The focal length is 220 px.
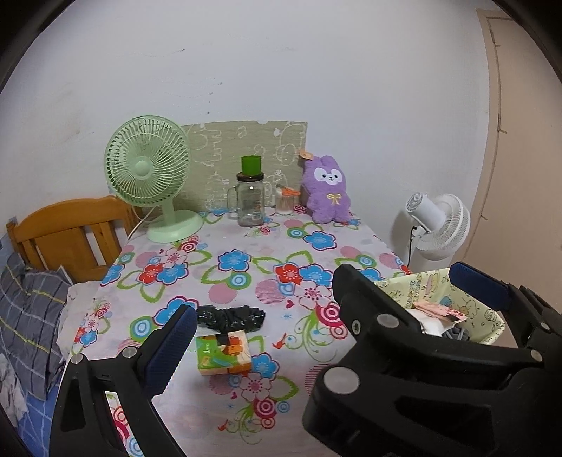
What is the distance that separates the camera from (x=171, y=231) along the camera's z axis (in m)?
0.512

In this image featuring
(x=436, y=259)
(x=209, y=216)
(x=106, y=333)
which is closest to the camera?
(x=106, y=333)

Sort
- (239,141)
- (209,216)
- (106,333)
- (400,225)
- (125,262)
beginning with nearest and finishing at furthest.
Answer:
(106,333) < (125,262) < (239,141) < (209,216) < (400,225)

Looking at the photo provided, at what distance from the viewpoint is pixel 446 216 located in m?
0.653

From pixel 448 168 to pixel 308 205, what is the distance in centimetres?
77.7

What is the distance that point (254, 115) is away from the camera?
55.0 centimetres

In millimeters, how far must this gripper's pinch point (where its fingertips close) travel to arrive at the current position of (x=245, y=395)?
179

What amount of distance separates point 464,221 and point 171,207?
3.161ft

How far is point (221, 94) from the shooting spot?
49.3 cm

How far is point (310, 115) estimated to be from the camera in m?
0.581

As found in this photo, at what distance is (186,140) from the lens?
0.384 metres

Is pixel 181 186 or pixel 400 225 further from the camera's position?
pixel 400 225

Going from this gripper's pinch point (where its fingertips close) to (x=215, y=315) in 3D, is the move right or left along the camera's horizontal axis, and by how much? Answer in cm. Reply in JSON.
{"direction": "left", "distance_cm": 9.4}

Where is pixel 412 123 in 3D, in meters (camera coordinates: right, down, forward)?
(0.505, -0.480, 0.636)

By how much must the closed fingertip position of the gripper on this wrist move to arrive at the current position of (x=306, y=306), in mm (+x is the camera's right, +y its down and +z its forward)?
(39, 67, 222)

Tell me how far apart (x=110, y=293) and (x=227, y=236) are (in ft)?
1.046

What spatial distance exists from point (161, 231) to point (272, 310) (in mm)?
381

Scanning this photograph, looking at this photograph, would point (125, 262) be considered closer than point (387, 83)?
Yes

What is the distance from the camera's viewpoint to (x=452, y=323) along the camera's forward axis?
21.3 cm

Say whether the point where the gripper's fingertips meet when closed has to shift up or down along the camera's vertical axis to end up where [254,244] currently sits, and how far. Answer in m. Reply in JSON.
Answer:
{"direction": "up", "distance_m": 0.039}

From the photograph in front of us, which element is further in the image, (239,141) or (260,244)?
(239,141)

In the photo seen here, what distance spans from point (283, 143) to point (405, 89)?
53.8cm

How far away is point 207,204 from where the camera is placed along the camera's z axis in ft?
2.185

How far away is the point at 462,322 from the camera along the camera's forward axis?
0.247 m

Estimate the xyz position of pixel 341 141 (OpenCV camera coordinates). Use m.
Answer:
(0.194, -0.346, 0.644)

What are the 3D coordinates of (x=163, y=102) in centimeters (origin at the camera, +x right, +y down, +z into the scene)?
(-35.3, -42.1, 45.8)

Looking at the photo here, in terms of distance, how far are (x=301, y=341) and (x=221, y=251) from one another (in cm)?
28.2
